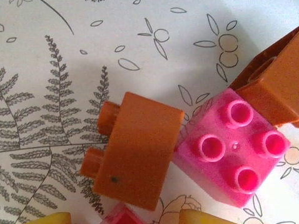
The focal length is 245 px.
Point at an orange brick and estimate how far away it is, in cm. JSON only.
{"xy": [135, 149], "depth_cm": 7.1}
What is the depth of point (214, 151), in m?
0.083
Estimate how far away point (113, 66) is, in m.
0.106
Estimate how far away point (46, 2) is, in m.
0.107
